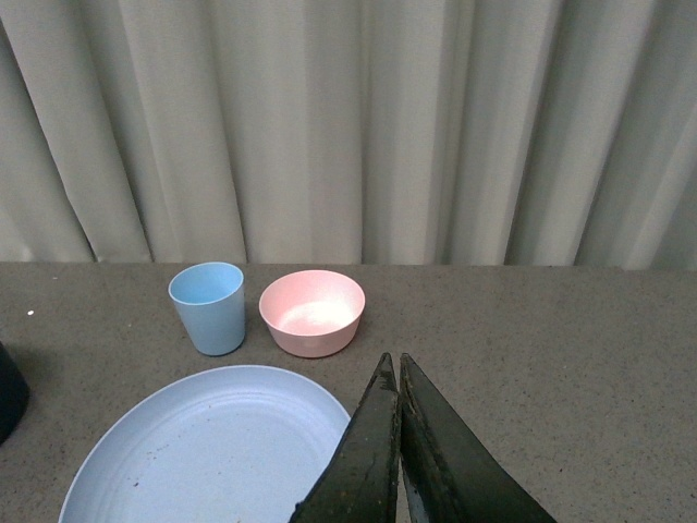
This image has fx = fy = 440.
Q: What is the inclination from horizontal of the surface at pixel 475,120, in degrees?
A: 89 deg
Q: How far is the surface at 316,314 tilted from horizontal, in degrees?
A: 16 deg
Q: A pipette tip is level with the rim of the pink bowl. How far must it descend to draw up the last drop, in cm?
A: 5 cm
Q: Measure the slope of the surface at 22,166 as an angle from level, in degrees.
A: 86 deg
